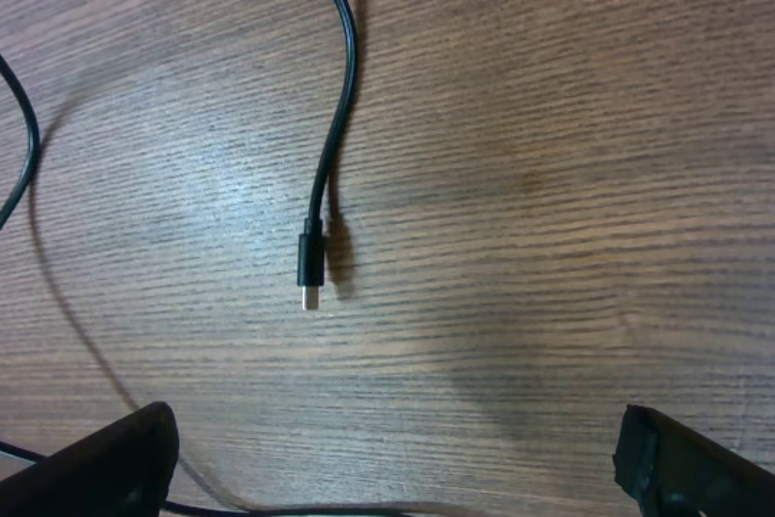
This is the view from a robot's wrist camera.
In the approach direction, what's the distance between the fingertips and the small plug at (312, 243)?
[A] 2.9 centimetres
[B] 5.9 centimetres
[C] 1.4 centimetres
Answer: B
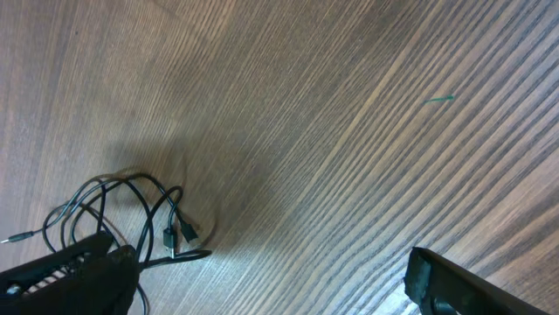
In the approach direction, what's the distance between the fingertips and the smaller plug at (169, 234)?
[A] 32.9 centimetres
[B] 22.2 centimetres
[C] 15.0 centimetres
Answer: C
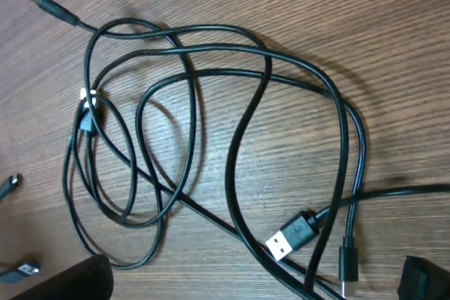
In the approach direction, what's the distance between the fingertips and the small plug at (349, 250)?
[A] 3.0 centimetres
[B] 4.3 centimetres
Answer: B
